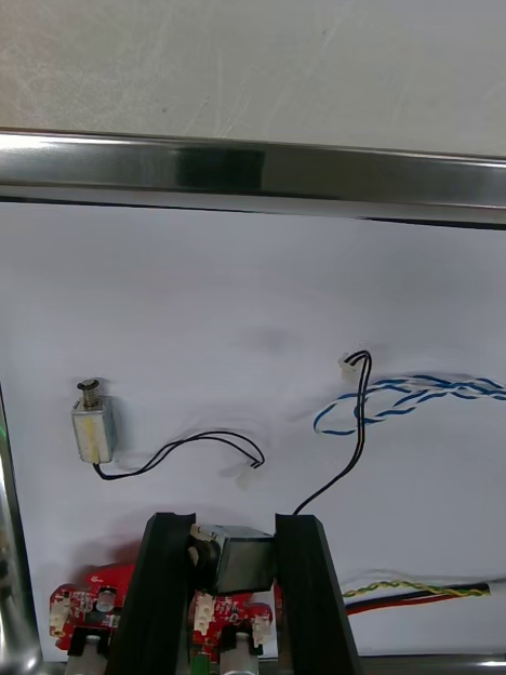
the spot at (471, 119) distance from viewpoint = 125 mm.
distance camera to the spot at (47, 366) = 140 mm.
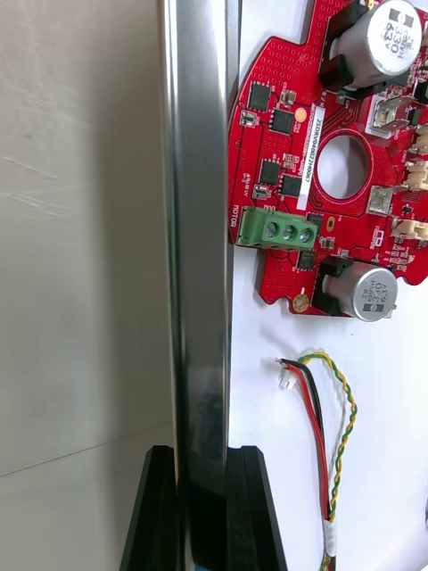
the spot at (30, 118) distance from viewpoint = 99 mm.
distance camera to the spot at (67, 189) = 107 mm.
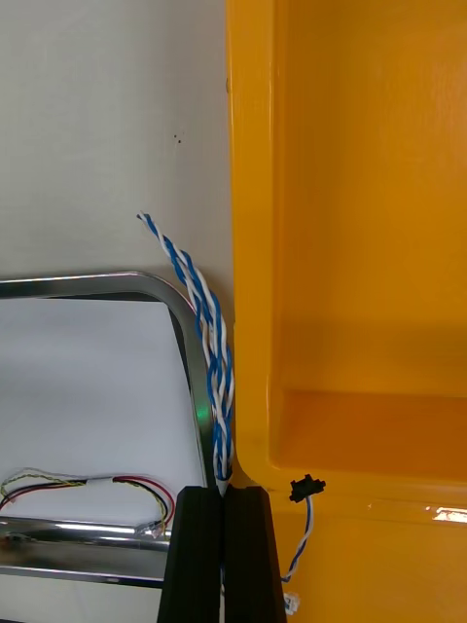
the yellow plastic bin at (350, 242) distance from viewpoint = 212 mm.
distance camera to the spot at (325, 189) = 203 mm.
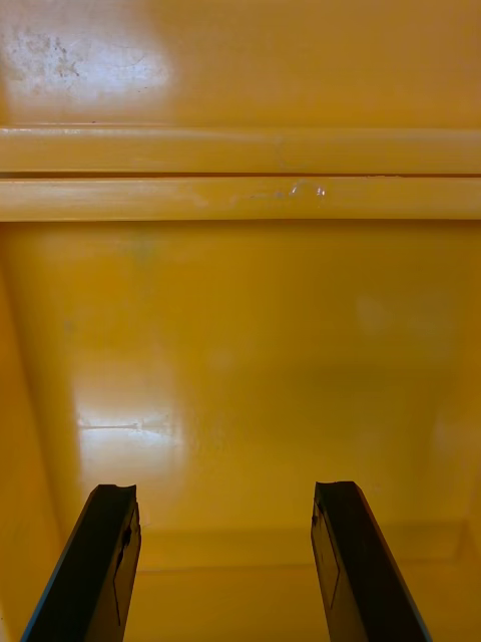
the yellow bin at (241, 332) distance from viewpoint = 231 mm.
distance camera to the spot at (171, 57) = 181 mm.
